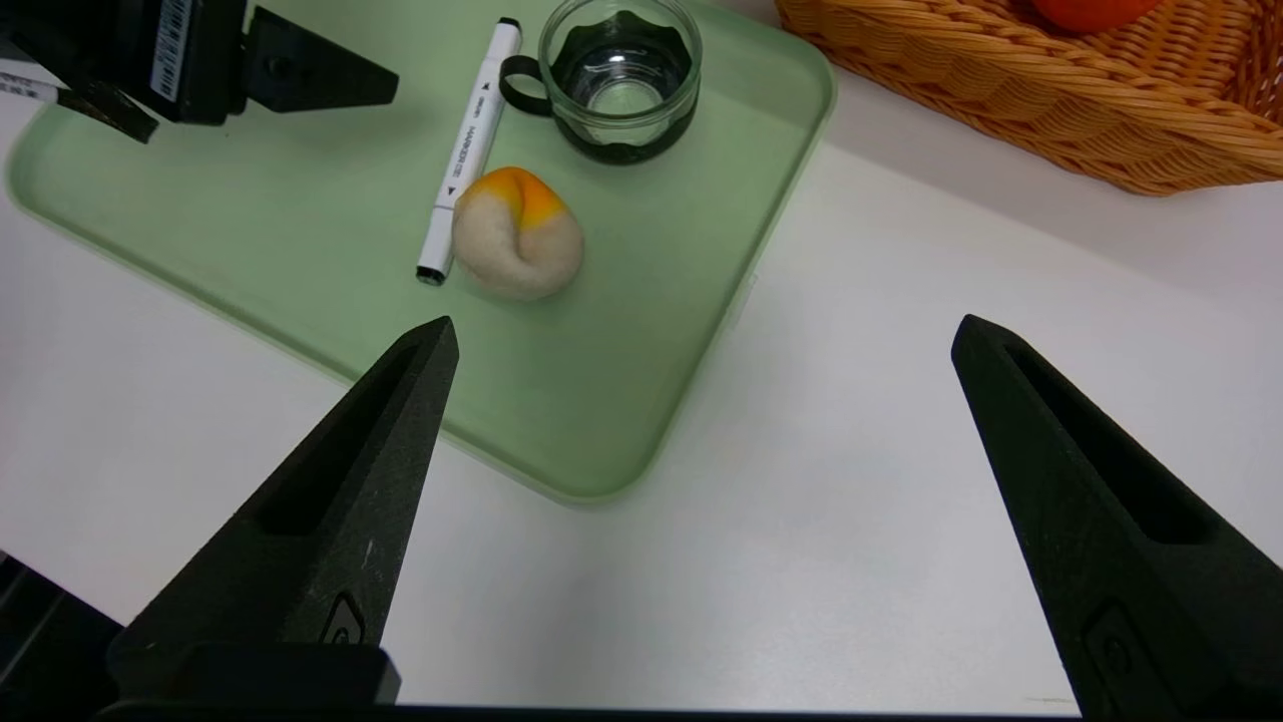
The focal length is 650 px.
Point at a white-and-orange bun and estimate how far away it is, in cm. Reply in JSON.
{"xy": [518, 234], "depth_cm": 29.5}
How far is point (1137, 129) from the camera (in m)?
0.27
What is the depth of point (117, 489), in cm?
31.0
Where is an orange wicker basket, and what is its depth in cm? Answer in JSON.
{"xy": [1143, 103], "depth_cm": 24.7}
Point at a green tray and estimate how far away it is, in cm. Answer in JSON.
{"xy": [265, 212], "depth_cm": 34.1}
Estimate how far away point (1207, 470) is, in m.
0.30
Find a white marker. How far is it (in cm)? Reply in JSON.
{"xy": [478, 126], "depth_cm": 33.6}
